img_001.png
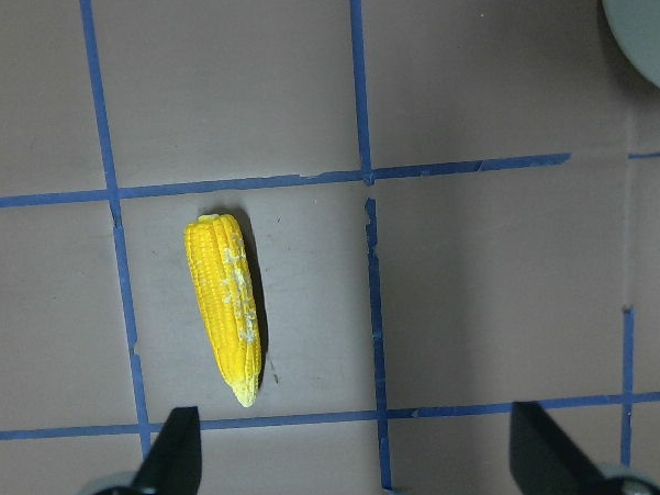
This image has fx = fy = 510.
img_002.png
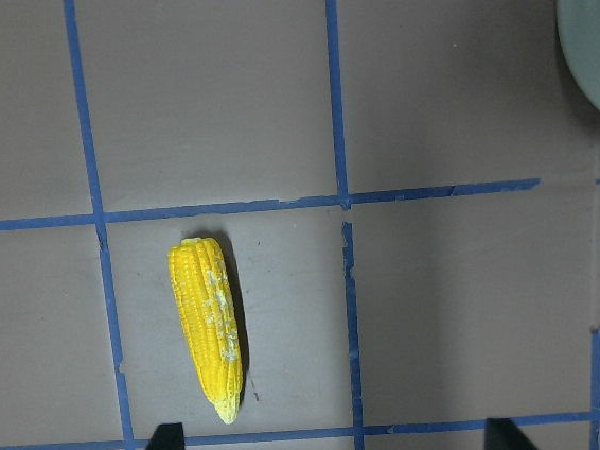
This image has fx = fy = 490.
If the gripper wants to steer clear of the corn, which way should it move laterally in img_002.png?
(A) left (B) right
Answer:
B
